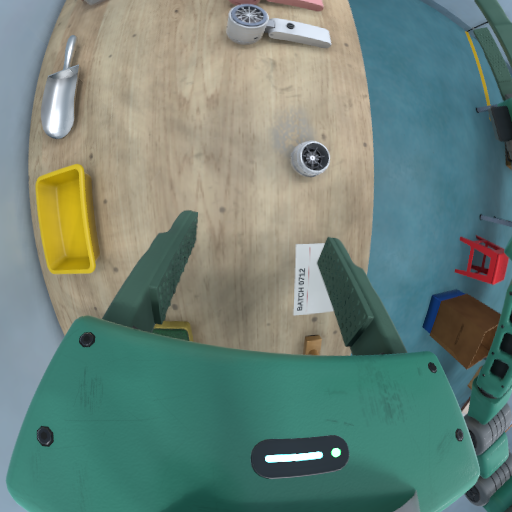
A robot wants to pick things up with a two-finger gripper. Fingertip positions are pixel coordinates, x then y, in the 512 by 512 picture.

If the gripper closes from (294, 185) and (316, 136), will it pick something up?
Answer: Yes

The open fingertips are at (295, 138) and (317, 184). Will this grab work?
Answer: Yes

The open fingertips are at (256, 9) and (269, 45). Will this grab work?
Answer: Yes

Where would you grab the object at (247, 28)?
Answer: [[272, 16], [274, 40]]

